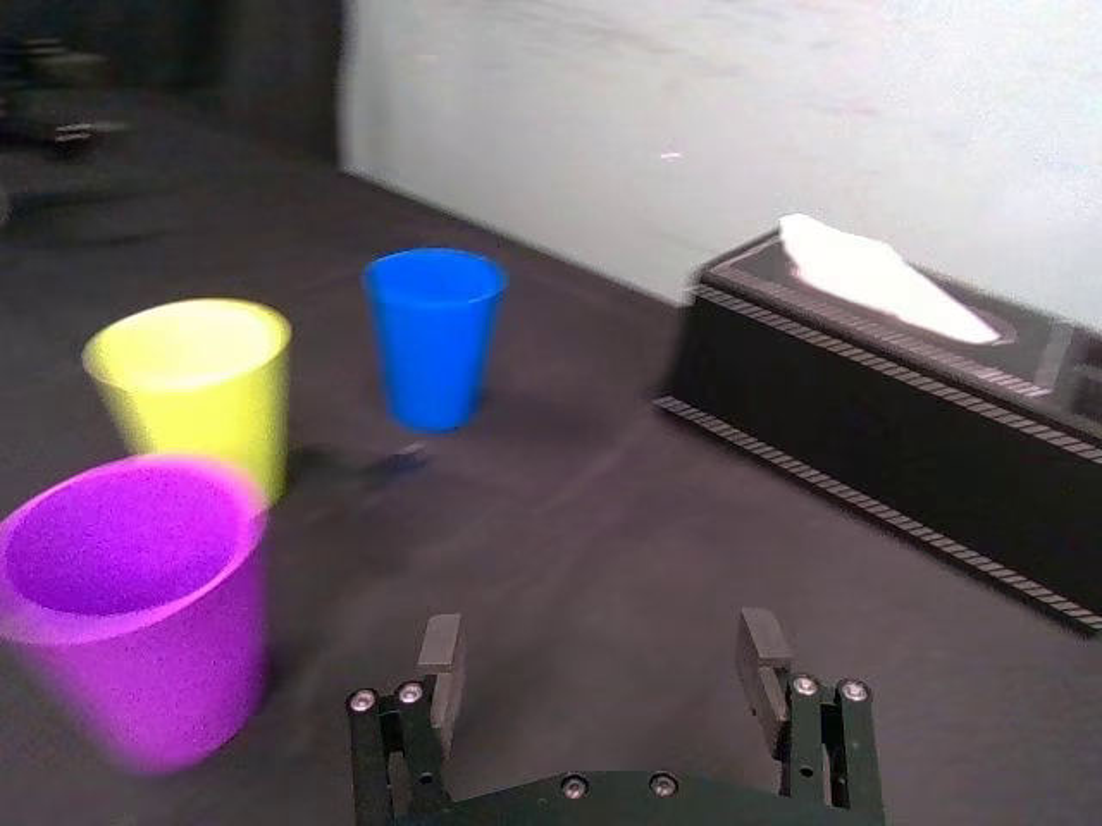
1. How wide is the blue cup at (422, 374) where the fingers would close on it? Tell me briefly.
5.8 centimetres, roughly.
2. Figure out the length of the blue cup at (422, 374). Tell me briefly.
close to 9.5 centimetres
